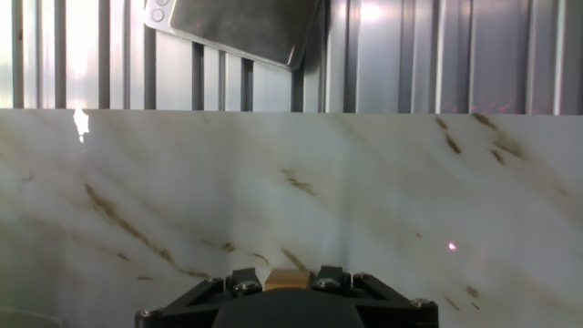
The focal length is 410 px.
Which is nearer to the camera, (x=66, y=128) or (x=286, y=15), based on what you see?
(x=286, y=15)

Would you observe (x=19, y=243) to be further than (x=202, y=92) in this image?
Yes

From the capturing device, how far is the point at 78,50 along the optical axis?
341 millimetres

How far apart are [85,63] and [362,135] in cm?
23.4

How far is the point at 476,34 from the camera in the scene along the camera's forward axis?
0.966 ft

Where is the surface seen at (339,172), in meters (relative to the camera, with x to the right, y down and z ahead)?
(0.034, 0.009, 0.311)

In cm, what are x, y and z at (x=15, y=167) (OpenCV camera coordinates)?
(-23.8, 0.6, 35.3)

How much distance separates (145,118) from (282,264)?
0.160 metres

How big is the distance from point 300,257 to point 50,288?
218 mm

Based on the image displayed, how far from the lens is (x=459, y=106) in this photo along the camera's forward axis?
0.979 feet

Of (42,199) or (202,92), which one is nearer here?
(202,92)

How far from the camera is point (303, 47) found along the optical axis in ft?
0.992

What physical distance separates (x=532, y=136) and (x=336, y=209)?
5.78 inches

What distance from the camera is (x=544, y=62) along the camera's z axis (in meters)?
0.289

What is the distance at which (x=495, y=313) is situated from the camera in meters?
0.299

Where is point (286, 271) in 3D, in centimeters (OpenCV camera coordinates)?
(-0.6, 8.6, 31.7)

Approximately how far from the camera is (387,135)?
0.999 ft

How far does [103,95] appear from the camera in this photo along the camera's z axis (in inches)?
13.38

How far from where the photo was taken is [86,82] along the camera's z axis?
341mm

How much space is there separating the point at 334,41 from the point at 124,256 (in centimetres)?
24.2

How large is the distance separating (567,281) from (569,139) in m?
0.100
